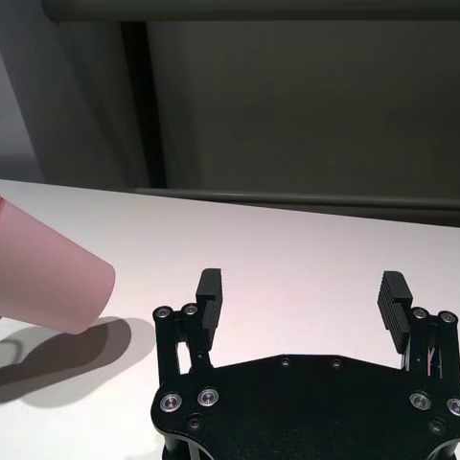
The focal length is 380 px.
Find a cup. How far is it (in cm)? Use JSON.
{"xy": [30, 275], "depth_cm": 20.8}
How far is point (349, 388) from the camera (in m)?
0.106
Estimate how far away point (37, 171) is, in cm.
61.2
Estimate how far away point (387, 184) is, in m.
0.927
